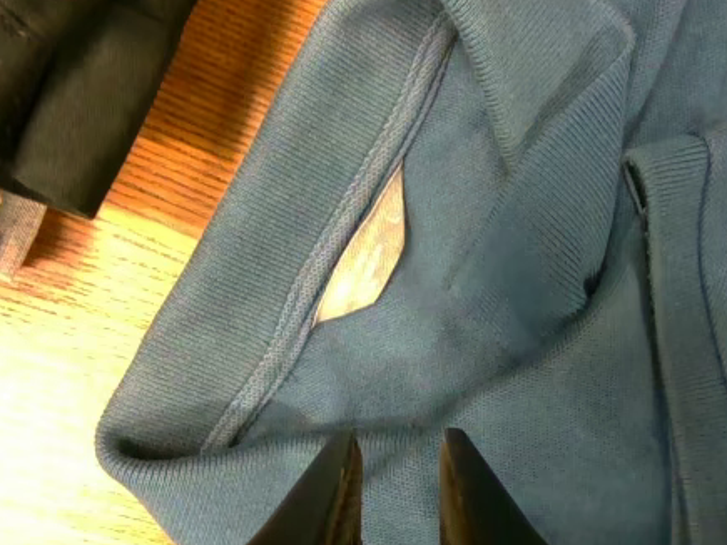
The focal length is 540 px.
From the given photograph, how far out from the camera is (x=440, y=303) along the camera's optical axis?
0.159 m

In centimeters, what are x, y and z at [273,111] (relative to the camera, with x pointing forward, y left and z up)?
(14.1, 2.3, 4.1)

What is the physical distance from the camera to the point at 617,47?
5.34 inches

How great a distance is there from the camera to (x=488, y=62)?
0.414ft

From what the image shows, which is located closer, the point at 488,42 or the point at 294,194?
the point at 488,42

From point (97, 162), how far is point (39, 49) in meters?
0.023

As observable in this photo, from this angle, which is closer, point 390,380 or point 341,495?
point 341,495

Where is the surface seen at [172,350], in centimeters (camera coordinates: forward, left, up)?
(15.0, 5.1, -2.1)

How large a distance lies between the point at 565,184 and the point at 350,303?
2.64 inches

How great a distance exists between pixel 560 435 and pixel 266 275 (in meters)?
0.094

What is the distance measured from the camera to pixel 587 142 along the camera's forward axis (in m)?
0.136

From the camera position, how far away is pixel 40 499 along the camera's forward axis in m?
0.169

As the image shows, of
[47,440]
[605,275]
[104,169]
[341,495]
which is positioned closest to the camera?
[341,495]

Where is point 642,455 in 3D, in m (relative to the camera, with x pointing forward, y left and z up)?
(0.153, -0.082, -0.054)

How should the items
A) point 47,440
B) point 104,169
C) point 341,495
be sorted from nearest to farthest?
point 341,495 < point 104,169 < point 47,440

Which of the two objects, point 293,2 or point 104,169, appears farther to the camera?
point 293,2

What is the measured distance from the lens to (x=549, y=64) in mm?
132

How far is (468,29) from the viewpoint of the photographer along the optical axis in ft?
0.401

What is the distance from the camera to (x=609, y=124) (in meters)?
0.135

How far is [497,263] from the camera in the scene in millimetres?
150

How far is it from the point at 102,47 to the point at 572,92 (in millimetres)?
108

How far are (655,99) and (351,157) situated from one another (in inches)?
3.51

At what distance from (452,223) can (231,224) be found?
0.061 m
